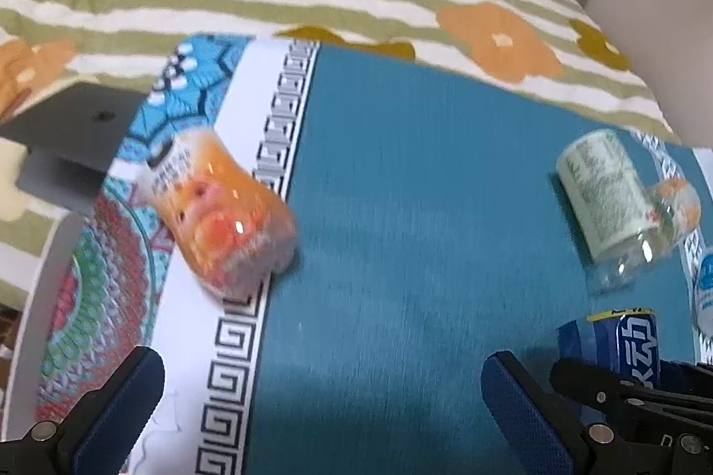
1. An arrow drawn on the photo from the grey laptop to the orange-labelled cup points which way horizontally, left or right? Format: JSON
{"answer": "right"}
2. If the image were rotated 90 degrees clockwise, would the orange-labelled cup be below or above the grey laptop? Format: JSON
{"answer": "below"}
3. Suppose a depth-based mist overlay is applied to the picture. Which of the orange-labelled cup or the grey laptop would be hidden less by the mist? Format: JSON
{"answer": "the orange-labelled cup"}
